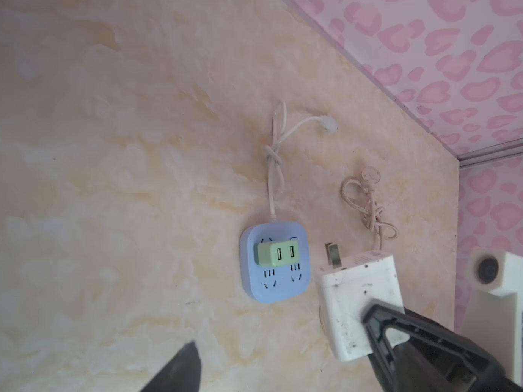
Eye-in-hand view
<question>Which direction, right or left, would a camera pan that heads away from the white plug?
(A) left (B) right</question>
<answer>A</answer>
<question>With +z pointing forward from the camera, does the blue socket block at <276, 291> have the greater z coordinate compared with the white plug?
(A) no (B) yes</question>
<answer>B</answer>
